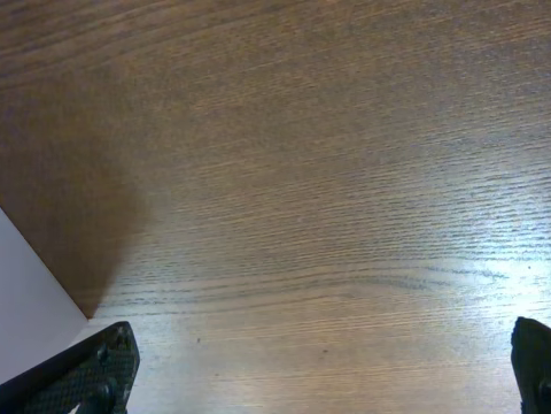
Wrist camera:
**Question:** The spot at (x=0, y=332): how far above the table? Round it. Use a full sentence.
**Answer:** The spot at (x=0, y=332) is 5 centimetres above the table.

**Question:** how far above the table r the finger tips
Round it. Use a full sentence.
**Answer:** To bring its tips level with the table, the hand must descend 12 centimetres.

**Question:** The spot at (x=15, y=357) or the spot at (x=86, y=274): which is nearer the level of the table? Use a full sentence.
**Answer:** Of the spot at (x=15, y=357) and the spot at (x=86, y=274), the spot at (x=86, y=274) is lower.

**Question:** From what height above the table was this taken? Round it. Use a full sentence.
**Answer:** The camera is 19 centimetres above the table.

